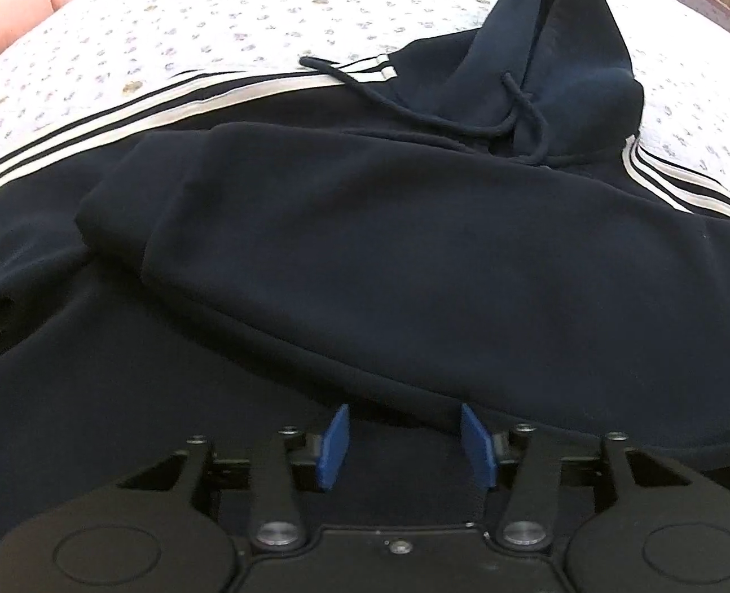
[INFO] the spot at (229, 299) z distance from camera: 7.0 inches
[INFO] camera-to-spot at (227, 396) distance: 6.6 inches
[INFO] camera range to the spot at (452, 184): 8.8 inches
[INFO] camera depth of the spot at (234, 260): 7.4 inches
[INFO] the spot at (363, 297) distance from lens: 7.4 inches
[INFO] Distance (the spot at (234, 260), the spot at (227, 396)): 2.4 inches
